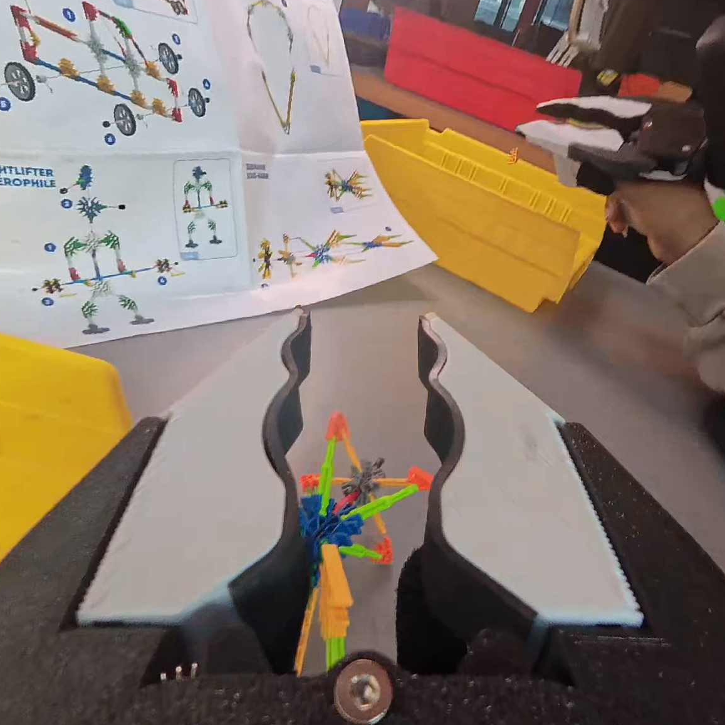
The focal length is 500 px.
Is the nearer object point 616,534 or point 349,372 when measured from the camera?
point 616,534

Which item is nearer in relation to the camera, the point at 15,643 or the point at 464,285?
the point at 15,643

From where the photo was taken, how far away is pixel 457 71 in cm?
77.4

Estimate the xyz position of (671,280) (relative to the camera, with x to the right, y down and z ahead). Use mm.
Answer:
(282, -74, 454)

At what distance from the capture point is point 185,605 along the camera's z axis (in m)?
0.06

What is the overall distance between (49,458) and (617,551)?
193 millimetres

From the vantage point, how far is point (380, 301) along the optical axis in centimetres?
47.7

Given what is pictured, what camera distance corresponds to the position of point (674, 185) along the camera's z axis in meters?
0.43

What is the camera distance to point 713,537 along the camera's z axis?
1.099 ft

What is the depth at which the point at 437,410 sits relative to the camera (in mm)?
105

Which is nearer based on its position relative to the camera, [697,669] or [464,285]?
[697,669]

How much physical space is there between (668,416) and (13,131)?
0.53 m

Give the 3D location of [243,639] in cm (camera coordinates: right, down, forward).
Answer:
(-1.4, 3.3, 6.0)

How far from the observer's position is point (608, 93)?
1.50m

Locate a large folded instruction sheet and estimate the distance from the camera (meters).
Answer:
[31, 31], 0.279 meters

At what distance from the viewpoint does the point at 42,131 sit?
29.9cm

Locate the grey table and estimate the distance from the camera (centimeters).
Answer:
[584,356], 50.2 centimeters

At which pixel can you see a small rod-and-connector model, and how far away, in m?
[337,512], 0.231 m

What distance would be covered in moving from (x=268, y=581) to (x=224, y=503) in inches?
0.60

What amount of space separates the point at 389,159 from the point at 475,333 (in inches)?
8.61
